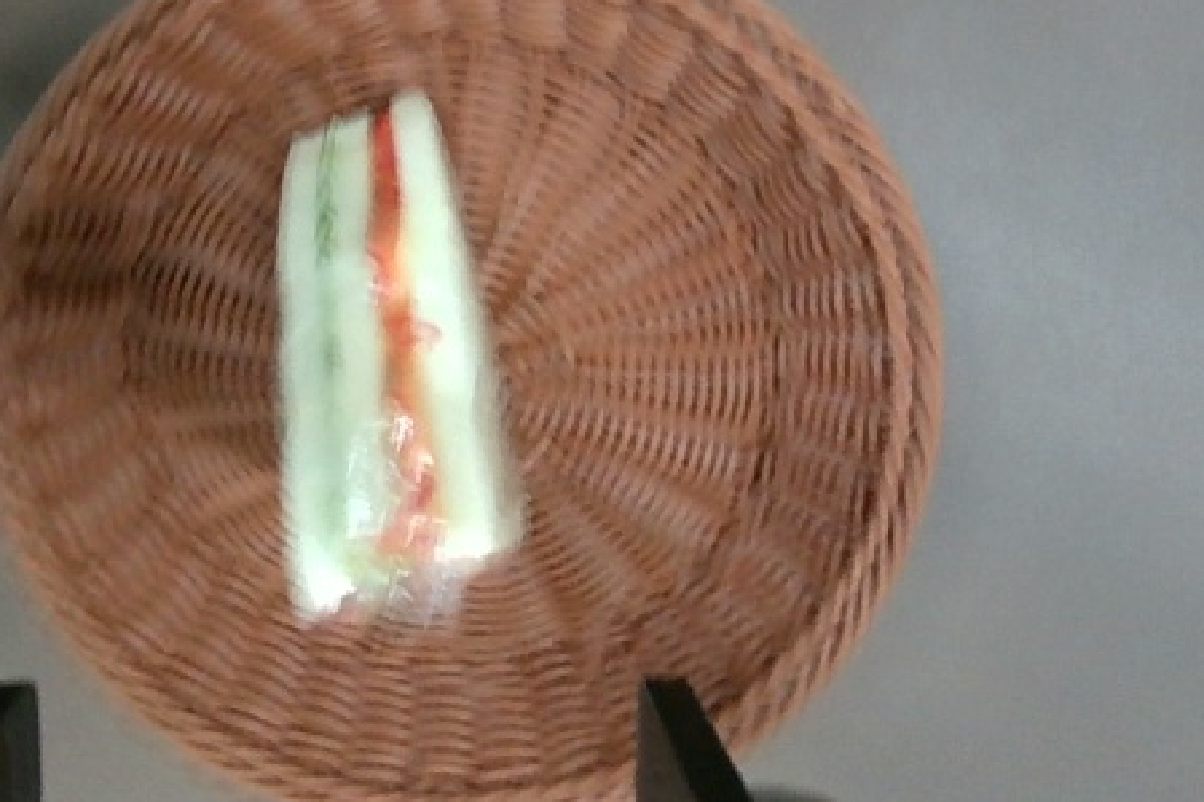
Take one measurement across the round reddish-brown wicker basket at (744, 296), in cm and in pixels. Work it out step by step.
True span ≈ 28.3 cm
Edges: (16, 553), (892, 167)
Span in pixels = √((892 − 16)² + (553 − 167)²) = 957 px
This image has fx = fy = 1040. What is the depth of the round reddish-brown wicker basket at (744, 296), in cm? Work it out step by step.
Depth = focal length × true span / span in pixels = 1040 × 28.3 / 957 = 30.8 cm
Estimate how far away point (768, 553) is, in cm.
34.0
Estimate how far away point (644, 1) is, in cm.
29.9
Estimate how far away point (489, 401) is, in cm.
27.7
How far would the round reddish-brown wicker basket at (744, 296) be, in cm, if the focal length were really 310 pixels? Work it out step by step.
Depth = focal length × true span / span in pixels = 310 × 28.3 / 957 = 9.2 cm
